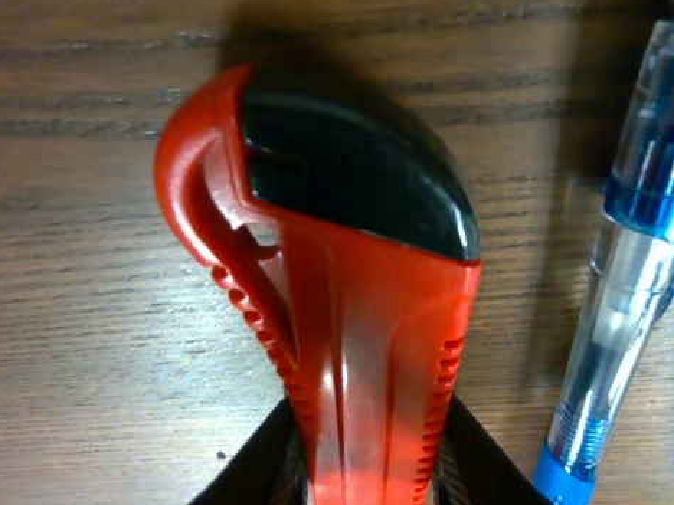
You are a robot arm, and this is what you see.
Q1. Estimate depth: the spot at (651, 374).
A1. About 8.4 cm.

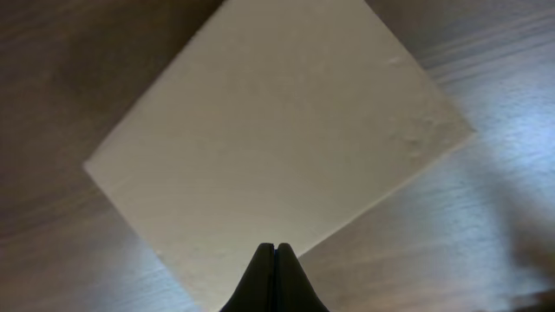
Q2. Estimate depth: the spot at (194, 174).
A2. About 17.3 cm.

